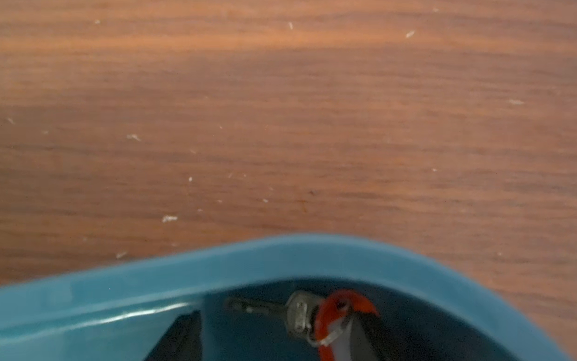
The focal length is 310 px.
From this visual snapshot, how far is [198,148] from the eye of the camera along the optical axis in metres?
0.122

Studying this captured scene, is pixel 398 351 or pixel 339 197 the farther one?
pixel 339 197

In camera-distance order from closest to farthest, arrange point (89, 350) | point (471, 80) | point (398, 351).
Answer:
point (398, 351), point (89, 350), point (471, 80)

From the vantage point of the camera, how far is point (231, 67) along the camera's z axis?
12.8 centimetres

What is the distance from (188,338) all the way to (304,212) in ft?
0.185

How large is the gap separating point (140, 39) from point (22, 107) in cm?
5.4

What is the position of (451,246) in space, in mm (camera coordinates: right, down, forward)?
(60, 22, 125)

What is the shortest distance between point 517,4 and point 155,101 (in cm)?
16.1

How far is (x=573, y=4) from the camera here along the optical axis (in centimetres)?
14.3

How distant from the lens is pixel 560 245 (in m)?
0.129

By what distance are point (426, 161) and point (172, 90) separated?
0.106 metres

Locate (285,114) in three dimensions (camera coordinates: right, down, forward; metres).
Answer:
(-0.001, -0.026, 0.128)

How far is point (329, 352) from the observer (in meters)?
0.114

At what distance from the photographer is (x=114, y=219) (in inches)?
4.57

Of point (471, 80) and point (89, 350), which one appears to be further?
point (471, 80)

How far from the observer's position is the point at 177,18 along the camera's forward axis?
12.7cm

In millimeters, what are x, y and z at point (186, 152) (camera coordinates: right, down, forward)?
(-41, -11, 121)

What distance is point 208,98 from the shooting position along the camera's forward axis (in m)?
0.125

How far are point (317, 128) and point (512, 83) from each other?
0.082 m

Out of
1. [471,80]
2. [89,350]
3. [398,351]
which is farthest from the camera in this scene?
[471,80]

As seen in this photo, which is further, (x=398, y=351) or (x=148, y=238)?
(x=148, y=238)

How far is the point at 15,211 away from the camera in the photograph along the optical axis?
0.369 ft

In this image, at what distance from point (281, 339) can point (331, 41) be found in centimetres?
11.3
